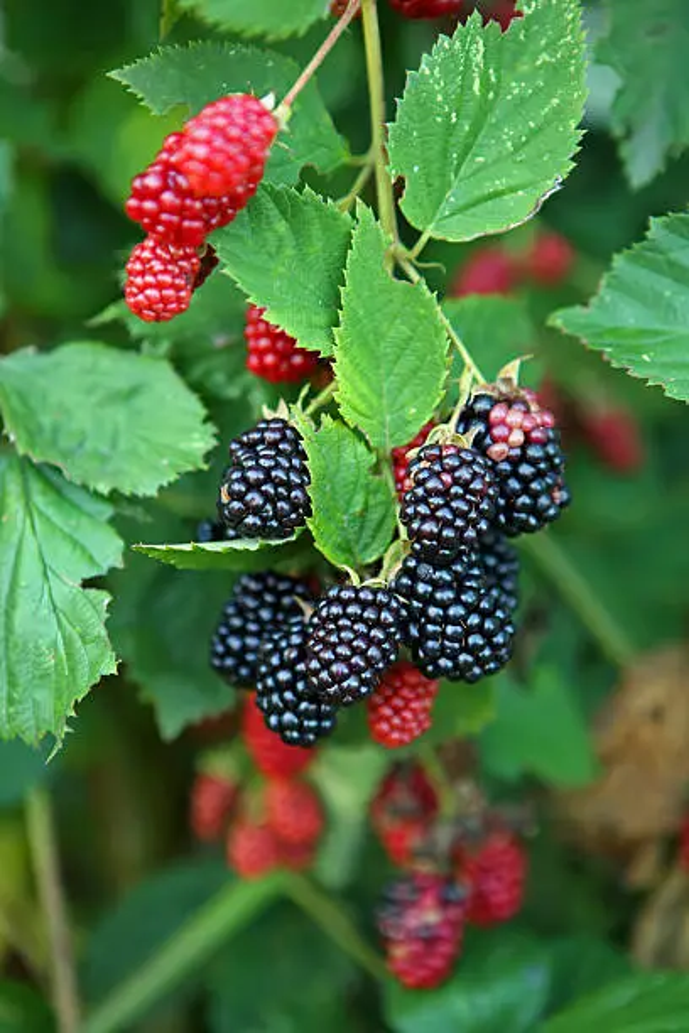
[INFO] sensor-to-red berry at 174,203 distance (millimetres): 328
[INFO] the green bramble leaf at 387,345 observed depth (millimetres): 337
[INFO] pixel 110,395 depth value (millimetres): 398
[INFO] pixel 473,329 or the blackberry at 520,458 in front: blackberry at 520,458
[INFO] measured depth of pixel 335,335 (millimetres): 334
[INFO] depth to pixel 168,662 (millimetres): 426
